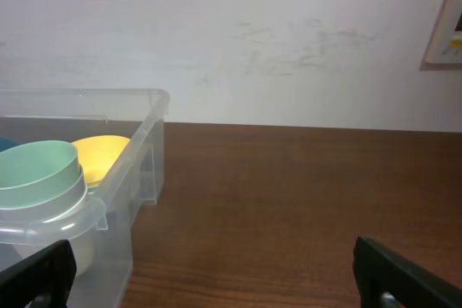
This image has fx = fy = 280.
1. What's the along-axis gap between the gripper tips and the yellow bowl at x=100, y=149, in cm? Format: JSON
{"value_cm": 29.1}
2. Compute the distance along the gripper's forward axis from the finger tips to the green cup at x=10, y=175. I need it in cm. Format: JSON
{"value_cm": 13.7}
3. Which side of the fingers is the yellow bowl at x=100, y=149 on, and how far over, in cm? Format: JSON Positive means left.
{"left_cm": 15.5}
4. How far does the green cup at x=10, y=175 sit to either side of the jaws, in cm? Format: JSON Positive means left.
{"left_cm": 17.2}
